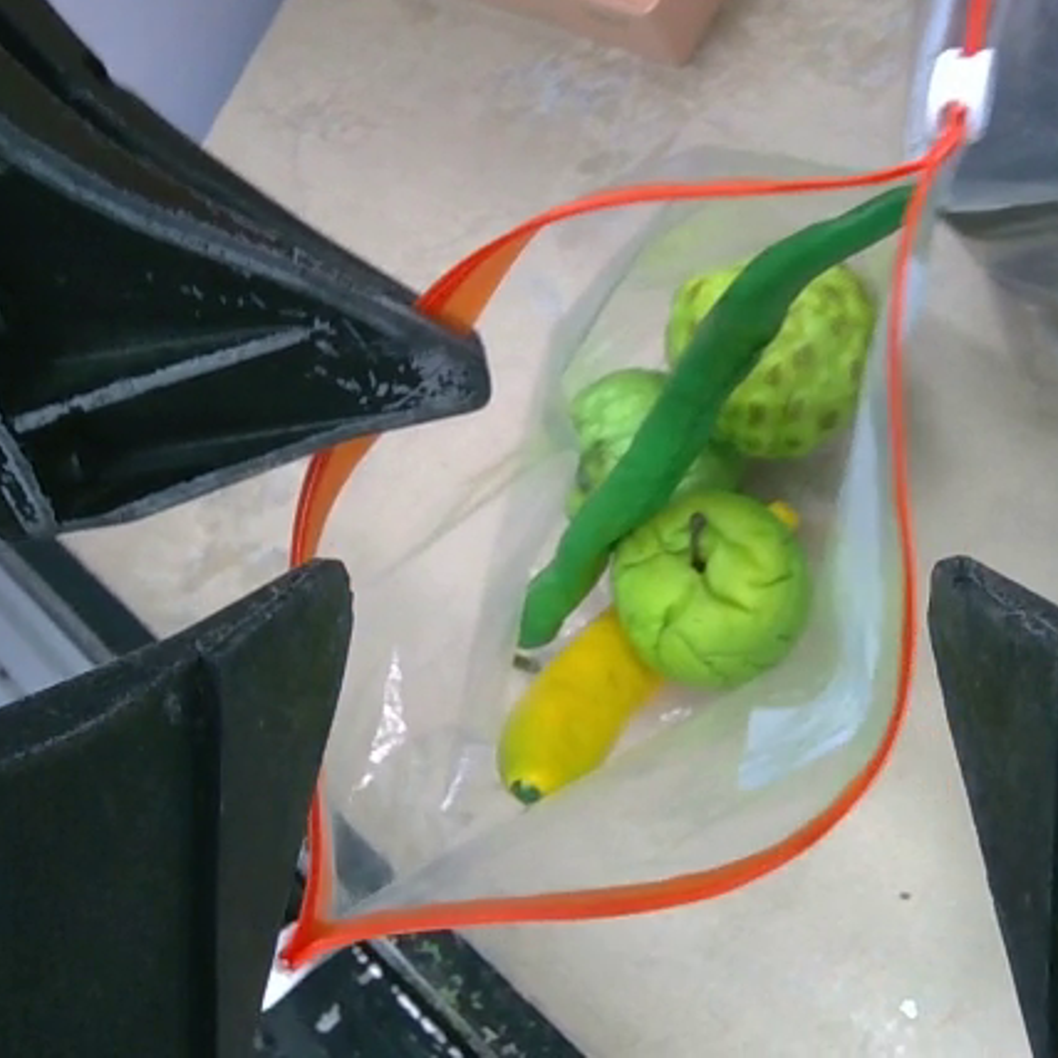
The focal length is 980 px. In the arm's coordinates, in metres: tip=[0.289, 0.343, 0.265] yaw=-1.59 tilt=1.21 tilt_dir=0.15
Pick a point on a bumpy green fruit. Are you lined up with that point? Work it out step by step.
Bumpy green fruit: at (796, 395)
Going straight down, the gripper lands at: (908, 686)
Gap right in the image: about -0.017 m
Gap up in the image: about 0.091 m
Image right, in the arm's axes = (cos(yaw), sin(yaw)) = (cos(-1.59), sin(-1.59)) = (-0.019, -1.000)
Image up, in the arm's axes = (-sin(yaw), cos(yaw)) = (1.000, -0.019)
Move = gap right * image right + gap up * image up = -0.017 * (-0.019, -1.000) + 0.091 * (1.000, -0.019) = (0.091, 0.015) m
New position = tip + move = (0.289, 0.343) + (0.091, 0.015) = (0.380, 0.358) m
Distance to move = sqrt(0.091^2 + 0.015^2) = 0.092 m
Lined up (within 0.02 m)? 0.092 >= 0.02, so no
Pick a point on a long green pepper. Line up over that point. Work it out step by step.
Long green pepper: at (841, 239)
Going straight down, the gripper lands at: (908, 686)
Gap right in the image: about 0.022 m (measured parallel to the ground, though from here the point appears left of the landing spot)
Gap up in the image: about 0.082 m
Image right, in the arm's axes = (cos(yaw), sin(yaw)) = (cos(-1.59), sin(-1.59)) = (-0.019, -1.000)
Image up, in the arm's axes = (-sin(yaw), cos(yaw)) = (1.000, -0.019)
Move = gap right * image right + gap up * image up = 0.022 * (-0.019, -1.000) + 0.082 * (1.000, -0.019) = (0.082, -0.024) m
New position = tip + move = (0.289, 0.343) + (0.082, -0.024) = (0.371, 0.319) m
Distance to move = sqrt(0.082^2 + (-0.024)^2) = 0.085 m
Lined up already (within 0.02 m)? 0.085 >= 0.02, so no
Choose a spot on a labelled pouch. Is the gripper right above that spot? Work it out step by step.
Labelled pouch: at (390, 823)
Going straight down, the gripper lands at: (908, 686)
Gap right in the image: about -0.237 m
Gap up in the image: about -0.056 m
Image right, in the arm's axes = (cos(yaw), sin(yaw)) = (cos(-1.59), sin(-1.59)) = (-0.019, -1.000)
Image up, in the arm's axes = (-sin(yaw), cos(yaw)) = (1.000, -0.019)
Move = gap right * image right + gap up * image up = -0.237 * (-0.019, -1.000) + (-0.056) * (1.000, -0.019) = (-0.051, 0.238) m
New position = tip + move = (0.289, 0.343) + (-0.051, 0.238) = (0.238, 0.581) m
Distance to move = sqrt((-0.051)^2 + 0.238^2) = 0.243 m
Lined up (within 0.02 m)? 0.243 >= 0.02, so no
